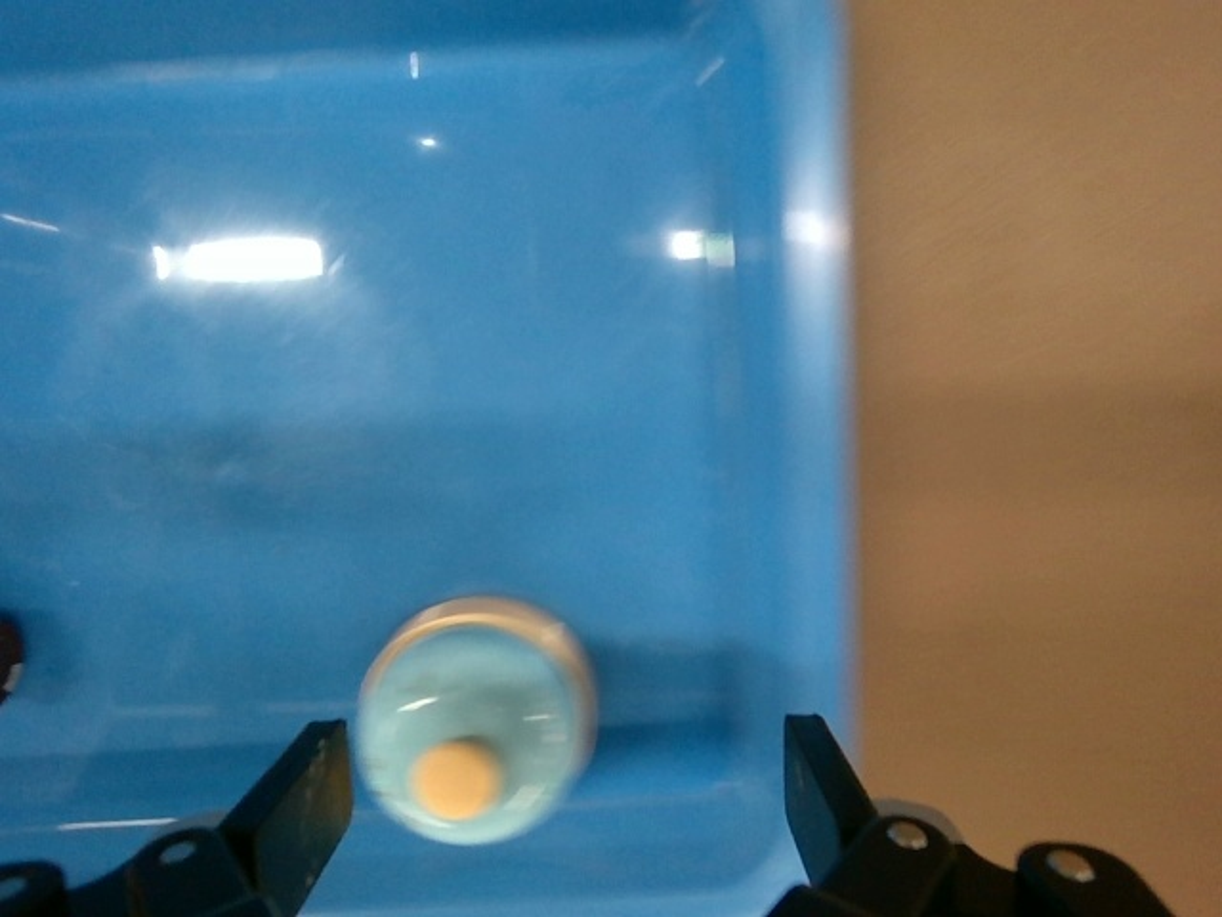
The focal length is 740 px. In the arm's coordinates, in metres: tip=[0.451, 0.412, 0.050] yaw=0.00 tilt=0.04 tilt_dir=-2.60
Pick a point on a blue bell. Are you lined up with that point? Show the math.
Blue bell: at (476, 723)
Going straight down, the gripper lands at: (581, 647)
Gap right in the picture ≈ -0.025 m
Gap up in the picture ≈ -0.008 m
Picture right, in the arm's axes = (cos(yaw), sin(yaw)) = (cos(0.00), sin(0.00)) = (1.000, 0.000)
Picture up, in the arm's axes = (-sin(yaw), cos(yaw)) = (0.000, 1.000)
Move = gap right * picture right + gap up * picture up = -0.025 * (1.000, 0.000) + (-0.008) * (0.000, 1.000) = (-0.025, -0.008) m
New position = tip + move = (0.451, 0.412) + (-0.025, -0.008) = (0.426, 0.404) m
Distance to move = sqrt((-0.025)^2 + (-0.008)^2) = 0.026 m
Lined up (within 0.02 m)? 0.026 >= 0.02, so no
